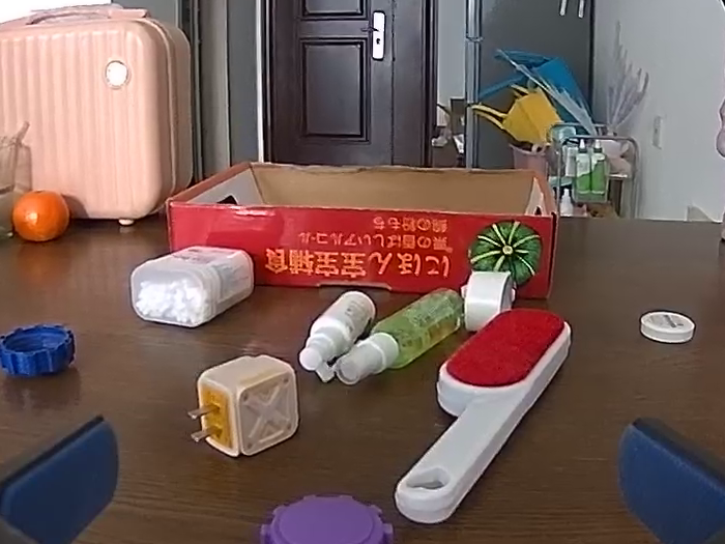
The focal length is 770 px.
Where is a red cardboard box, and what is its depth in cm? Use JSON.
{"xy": [406, 229], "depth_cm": 61.6}
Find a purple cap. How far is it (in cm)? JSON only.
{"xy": [319, 543], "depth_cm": 28.6}
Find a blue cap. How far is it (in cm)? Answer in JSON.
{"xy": [32, 351], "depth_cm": 45.2}
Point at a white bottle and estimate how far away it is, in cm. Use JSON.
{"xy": [343, 323], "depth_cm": 50.0}
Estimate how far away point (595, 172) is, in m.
2.184
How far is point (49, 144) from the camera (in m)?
0.831
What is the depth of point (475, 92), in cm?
331.0
